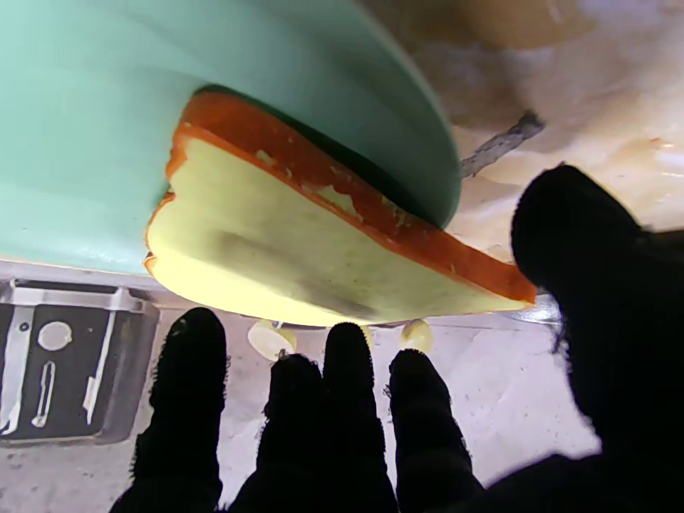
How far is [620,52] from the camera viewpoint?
7.0 centimetres

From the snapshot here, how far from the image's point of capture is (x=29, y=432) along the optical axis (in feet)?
0.905

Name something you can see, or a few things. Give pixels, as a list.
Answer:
- slice (323, 234)

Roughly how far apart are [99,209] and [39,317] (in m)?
0.219

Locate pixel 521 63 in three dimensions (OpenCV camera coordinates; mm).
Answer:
(36, -38, 75)

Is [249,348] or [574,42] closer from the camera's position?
[574,42]

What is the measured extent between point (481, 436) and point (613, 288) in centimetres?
45.3

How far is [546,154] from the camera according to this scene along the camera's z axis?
4.23 inches

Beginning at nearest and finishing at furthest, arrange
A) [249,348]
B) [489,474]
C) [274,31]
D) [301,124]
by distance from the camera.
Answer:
[274,31] < [301,124] < [249,348] < [489,474]

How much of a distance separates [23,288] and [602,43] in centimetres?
35.9

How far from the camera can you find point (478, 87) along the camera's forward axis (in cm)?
8.2

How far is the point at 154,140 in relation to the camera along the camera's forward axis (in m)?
0.095

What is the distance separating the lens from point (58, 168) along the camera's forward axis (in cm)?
10.8

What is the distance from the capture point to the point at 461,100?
0.087 meters

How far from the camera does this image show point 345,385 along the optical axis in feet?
0.381

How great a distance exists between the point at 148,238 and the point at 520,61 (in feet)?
0.433

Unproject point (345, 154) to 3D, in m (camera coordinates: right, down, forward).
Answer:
(0.001, -0.024, 0.090)
